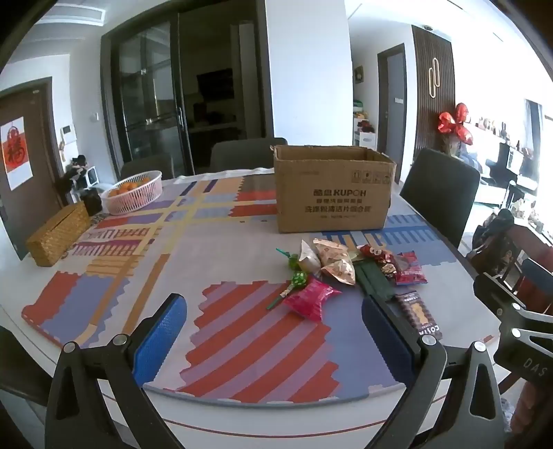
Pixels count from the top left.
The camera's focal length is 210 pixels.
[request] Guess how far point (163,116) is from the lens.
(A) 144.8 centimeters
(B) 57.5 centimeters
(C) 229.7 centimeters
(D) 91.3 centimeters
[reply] A
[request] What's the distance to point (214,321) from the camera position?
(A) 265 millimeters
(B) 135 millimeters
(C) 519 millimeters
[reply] A
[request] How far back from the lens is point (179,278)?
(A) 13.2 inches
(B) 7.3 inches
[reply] A
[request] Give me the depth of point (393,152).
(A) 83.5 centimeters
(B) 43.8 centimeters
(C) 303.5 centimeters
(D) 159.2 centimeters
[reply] C
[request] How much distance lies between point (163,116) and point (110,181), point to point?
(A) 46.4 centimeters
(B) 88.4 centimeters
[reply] B
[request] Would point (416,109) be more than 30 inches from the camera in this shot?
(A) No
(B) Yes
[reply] B
